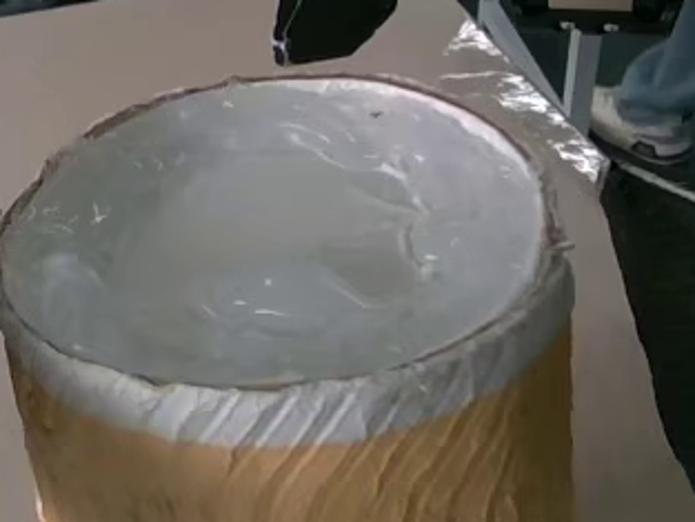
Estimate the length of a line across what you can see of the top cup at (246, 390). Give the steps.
Real span ~ 5.0 cm
Edges: (16, 398), (568, 379)
Span in pixels = sqrt((568 - 16)**2 + (398 - 379)**2) = 552 px
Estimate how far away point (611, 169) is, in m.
0.097
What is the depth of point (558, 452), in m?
0.078
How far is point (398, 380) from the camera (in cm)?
6.6
